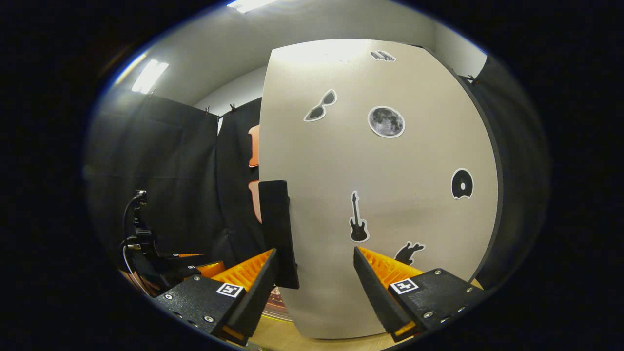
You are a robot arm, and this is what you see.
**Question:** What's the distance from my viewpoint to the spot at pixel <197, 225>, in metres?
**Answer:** Approximately 0.706 metres.

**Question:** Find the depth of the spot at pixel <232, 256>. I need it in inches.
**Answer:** About 28.1 inches from the camera.

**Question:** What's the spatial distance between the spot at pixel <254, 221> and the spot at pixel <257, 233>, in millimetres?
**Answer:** Best guess: 70 millimetres.

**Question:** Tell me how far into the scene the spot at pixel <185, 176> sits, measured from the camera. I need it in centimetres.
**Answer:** The spot at pixel <185, 176> sits about 68.3 centimetres away.

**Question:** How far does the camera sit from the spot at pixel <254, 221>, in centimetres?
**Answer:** 63.2 centimetres.

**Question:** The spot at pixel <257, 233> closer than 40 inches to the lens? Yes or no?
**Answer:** Yes

